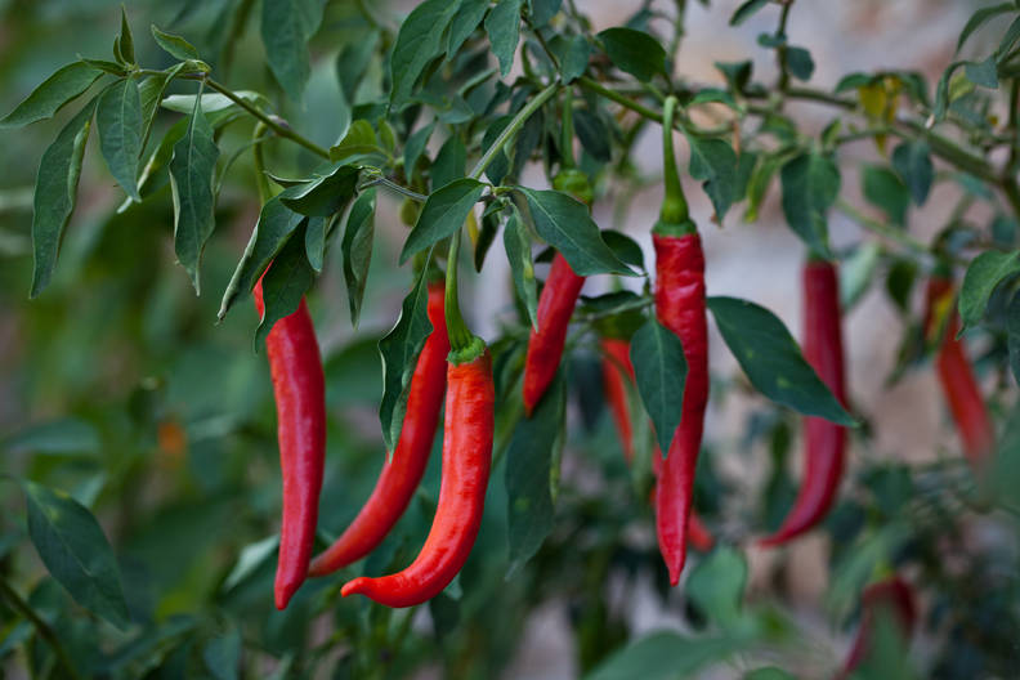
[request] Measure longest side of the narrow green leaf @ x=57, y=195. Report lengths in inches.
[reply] 2.2
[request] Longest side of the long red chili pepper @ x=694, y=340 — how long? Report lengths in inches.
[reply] 5.7
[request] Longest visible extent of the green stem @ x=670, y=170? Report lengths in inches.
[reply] 1.5
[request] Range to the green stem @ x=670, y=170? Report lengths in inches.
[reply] 18.4
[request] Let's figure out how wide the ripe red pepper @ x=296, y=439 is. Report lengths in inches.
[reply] 0.5
